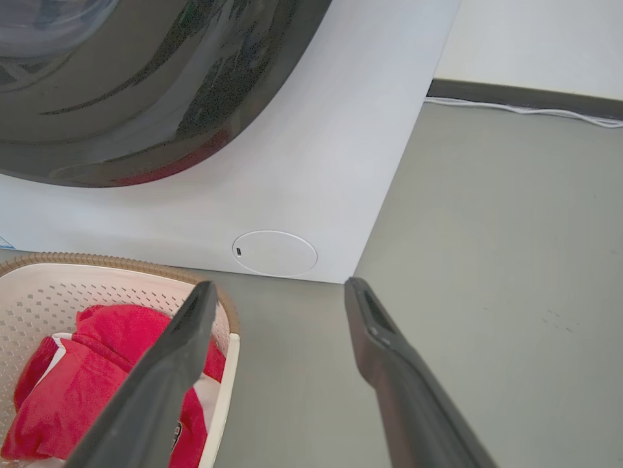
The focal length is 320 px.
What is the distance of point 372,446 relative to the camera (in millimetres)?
357

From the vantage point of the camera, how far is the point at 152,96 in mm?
220

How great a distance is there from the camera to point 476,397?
1.301 feet

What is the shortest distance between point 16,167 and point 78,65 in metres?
0.13

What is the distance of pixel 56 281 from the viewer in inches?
12.48

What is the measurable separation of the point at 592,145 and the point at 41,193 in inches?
39.58

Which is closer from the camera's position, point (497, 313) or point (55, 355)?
point (55, 355)

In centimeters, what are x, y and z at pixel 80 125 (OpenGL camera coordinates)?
(-18.5, 8.8, -23.8)

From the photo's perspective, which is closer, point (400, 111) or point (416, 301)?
point (400, 111)

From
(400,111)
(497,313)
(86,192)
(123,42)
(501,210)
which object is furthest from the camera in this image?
(501,210)

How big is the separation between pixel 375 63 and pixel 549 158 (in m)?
0.64

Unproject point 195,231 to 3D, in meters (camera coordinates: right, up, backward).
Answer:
(-0.151, 0.004, -0.400)

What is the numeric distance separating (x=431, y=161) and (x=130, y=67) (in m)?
0.58

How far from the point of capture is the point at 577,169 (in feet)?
2.23

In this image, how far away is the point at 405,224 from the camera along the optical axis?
568mm

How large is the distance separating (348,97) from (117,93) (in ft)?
0.56

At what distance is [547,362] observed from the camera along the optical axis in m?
0.43

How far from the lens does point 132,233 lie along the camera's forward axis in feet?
1.35

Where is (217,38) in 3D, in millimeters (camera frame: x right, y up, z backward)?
(-56, 116, -190)

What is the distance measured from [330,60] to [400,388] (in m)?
0.22

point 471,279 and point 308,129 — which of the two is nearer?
point 308,129

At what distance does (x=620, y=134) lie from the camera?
758 millimetres

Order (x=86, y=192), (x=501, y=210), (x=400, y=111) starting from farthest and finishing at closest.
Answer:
(x=501, y=210), (x=86, y=192), (x=400, y=111)
